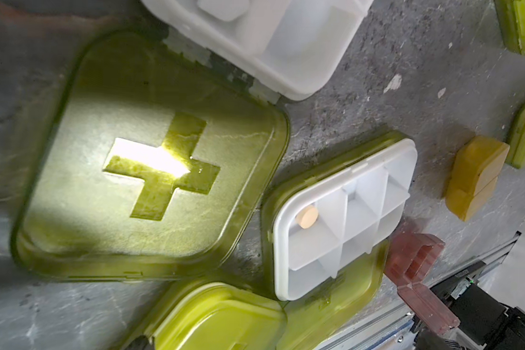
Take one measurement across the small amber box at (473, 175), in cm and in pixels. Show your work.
True size ≈ 6.4 cm
Edges: (457, 216), (488, 137)
Size in the image = sqrt((488 - 457)^2 + (216 - 137)^2) = 85 px
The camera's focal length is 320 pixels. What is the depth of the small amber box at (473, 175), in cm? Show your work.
Distance = focal length * true size / size in the image = 320 * 6.4 / 85 = 24.1 cm
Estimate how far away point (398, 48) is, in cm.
14.8
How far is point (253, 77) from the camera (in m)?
0.103
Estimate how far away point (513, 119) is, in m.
0.299
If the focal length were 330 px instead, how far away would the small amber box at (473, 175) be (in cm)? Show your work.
Distance = focal length * true size / size in the image = 330 * 6.4 / 85 = 24.8 cm
